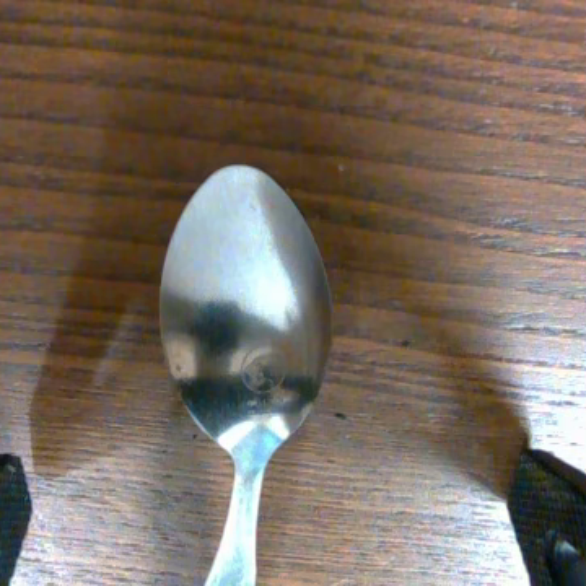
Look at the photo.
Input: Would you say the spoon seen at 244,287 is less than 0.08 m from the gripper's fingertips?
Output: Yes
